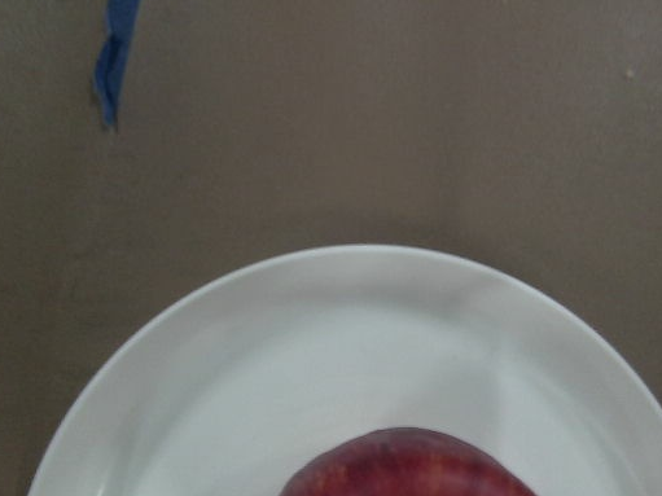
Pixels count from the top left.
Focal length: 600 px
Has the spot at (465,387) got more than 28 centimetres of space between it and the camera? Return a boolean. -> false
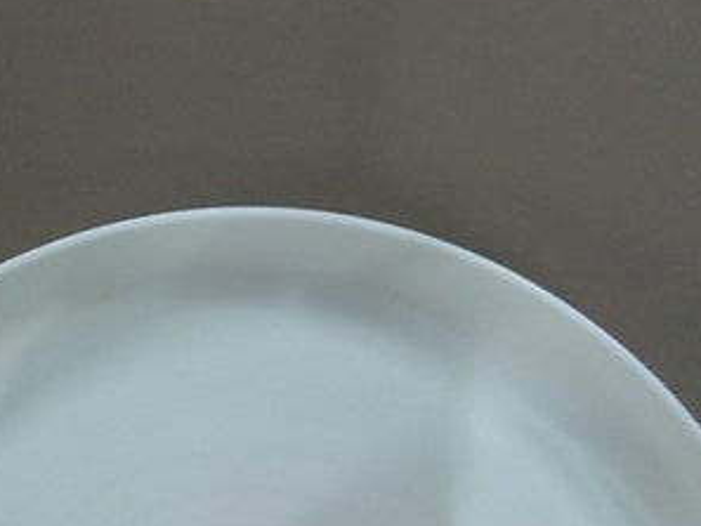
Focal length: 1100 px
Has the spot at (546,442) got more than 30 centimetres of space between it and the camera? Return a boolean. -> false
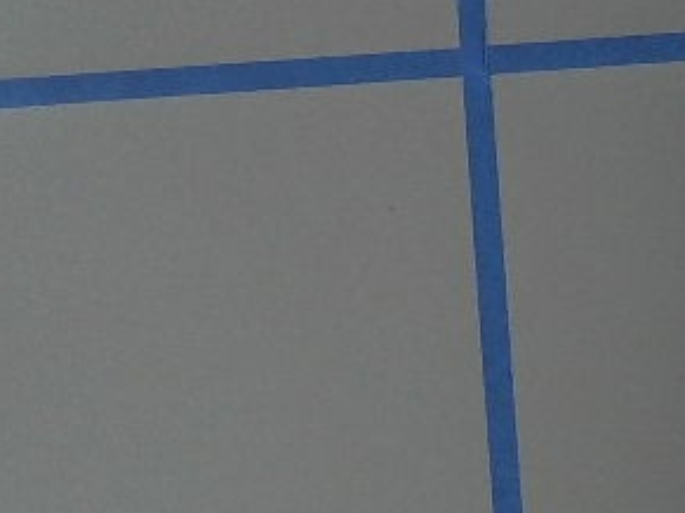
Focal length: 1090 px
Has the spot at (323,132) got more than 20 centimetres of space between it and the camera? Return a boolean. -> true
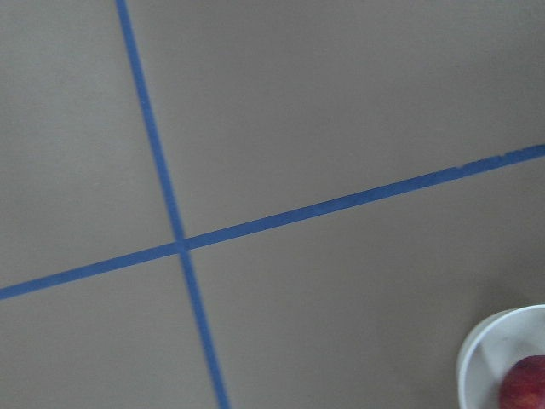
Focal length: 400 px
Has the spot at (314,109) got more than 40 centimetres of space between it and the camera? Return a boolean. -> false
